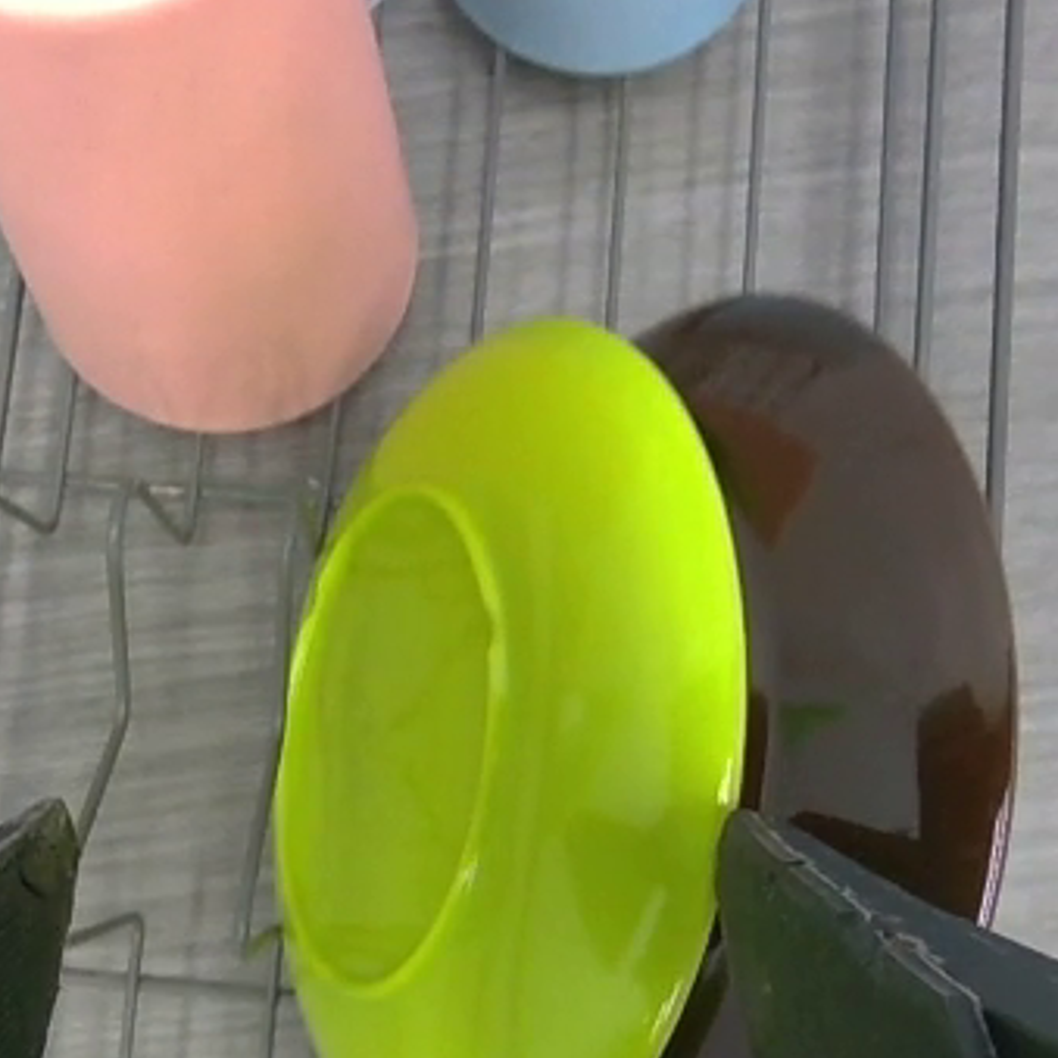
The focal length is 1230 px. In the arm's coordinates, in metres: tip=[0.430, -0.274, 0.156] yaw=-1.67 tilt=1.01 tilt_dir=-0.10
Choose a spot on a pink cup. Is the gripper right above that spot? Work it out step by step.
Pink cup: pixel (166, 104)
Where the gripper would land: (413, 844)
Error right in the image ~ -0.033 m
Error up in the image ~ 0.096 m
Image right, in the arm's axes = (cos(yaw), sin(yaw)) = (cos(-1.67), sin(-1.67)) = (-0.099, -0.995)
Image up, in the arm's axes = (-sin(yaw), cos(yaw)) = (0.995, -0.099)
Move = error right * image right + error up * image up = -0.033 * (-0.099, -0.995) + 0.096 * (0.995, -0.099) = (0.099, 0.023) m
Target = tip + move = (0.430, -0.274) + (0.099, 0.023) = (0.529, -0.251) m
Length of the move = sqrt(0.099**2 + 0.023**2) = 0.102 m
Lined up (within 0.02 m)? 0.102 >= 0.02, so no
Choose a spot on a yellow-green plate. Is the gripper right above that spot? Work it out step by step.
Yellow-green plate: pixel (507, 784)
Where the gripper would land: (413, 844)
Error right in the image ~ 0.012 m
Error up in the image ~ 0.007 m
Image right, in the arm's axes = (cos(yaw), sin(yaw)) = (cos(-1.67), sin(-1.67)) = (-0.099, -0.995)
Image up, in the arm's axes = (-sin(yaw), cos(yaw)) = (0.995, -0.099)
Move = error right * image right + error up * image up = 0.012 * (-0.099, -0.995) + 0.007 * (0.995, -0.099) = (0.006, -0.013) m
Target = tip + move = (0.430, -0.274) + (0.006, -0.013) = (0.436, -0.287) m
Length of the move = sqrt(0.006**2 + (-0.013)**2) = 0.014 m
Lined up (within 0.02 m)? 0.014 < 0.02, so yes
